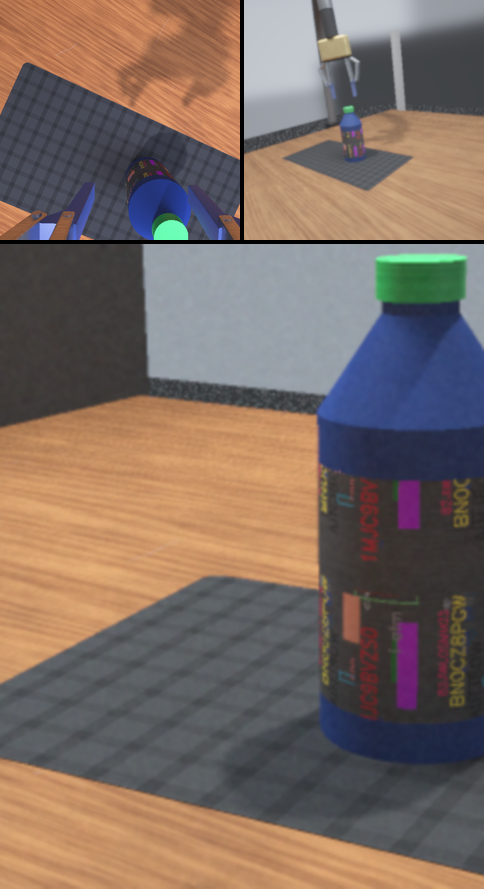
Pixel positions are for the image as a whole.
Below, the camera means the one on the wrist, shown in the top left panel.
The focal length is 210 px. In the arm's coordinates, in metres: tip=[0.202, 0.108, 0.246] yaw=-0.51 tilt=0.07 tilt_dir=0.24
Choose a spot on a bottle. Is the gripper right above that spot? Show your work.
Bottle: pixel (156, 201)
Where the gripper would land: (129, 148)
Gap right in the image ≈ 0.022 m
Gap up in the image ≈ -0.030 m
Image right, in the arm's axes = (cos(yaw), sin(yaw)) = (cos(-0.51), sin(-0.51)) = (0.873, -0.488)
Image up, in the arm's axes = (-sin(yaw), cos(yaw)) = (0.488, 0.873)
Move = gap right × image right + gap up × image up = 0.022 × (0.873, -0.488) + (-0.030) × (0.488, 0.873) = (0.005, -0.037) m
Goal = tip + move = (0.202, 0.108) + (0.005, -0.037) = (0.207, 0.071) m
Distance to move = √(0.005² + (-0.037)²) = 0.037 m
Lined up (within 0.02 m)? 0.037 ≥ 0.02, so no
